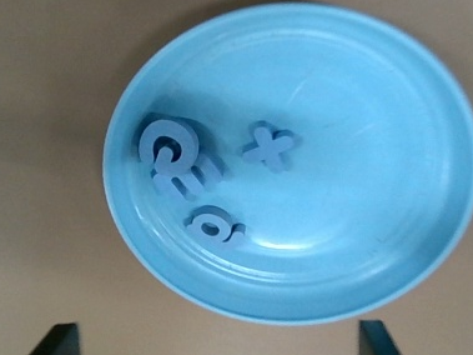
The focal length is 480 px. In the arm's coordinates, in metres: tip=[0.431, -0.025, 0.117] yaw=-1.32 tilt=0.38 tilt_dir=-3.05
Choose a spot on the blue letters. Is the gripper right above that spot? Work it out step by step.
Blue letters: at (205, 179)
Where the gripper would land: (242, 165)
Gap right in the picture ≈ -0.021 m
Gap up in the picture ≈ -0.008 m
Picture right, in the arm's axes = (cos(yaw), sin(yaw)) = (cos(-1.32), sin(-1.32)) = (0.248, -0.969)
Picture up, in the arm's axes = (-sin(yaw), cos(yaw)) = (0.969, 0.248)
Move = gap right × picture right + gap up × picture up = -0.021 × (0.248, -0.969) + (-0.008) × (0.969, 0.248) = (-0.013, 0.018) m
Target = tip + move = (0.431, -0.025) + (-0.013, 0.018) = (0.418, -0.007) m
Length of the move = √((-0.013)² + 0.018²) = 0.022 m
Lined up (within 0.02 m)? 0.022 ≥ 0.02, so no
